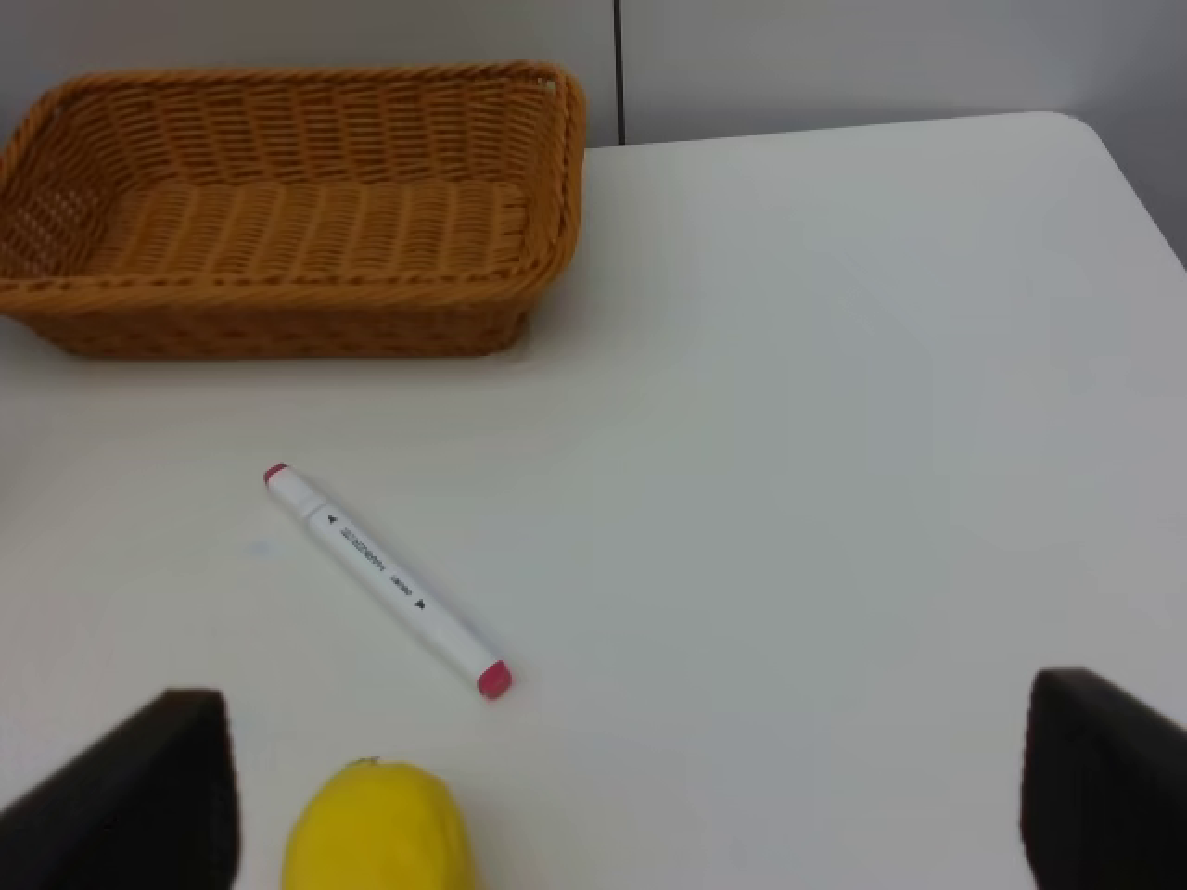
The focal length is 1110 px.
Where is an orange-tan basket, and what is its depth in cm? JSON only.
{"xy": [306, 212], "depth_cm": 61.9}
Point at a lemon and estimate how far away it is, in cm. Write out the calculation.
Position in the image: (381, 829)
Edges: (297, 825), (462, 825)
Apparent size = 462 − 297 = 165 px
Physical size ≈ 5.0 cm
Depth = focal length × physical size ÷ apparent size = 1110 × 5.0 ÷ 165 = 33.6 cm
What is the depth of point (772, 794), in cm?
38.9
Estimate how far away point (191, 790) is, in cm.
10.8
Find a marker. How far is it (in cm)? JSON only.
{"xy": [323, 518], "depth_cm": 45.7}
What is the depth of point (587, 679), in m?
0.422
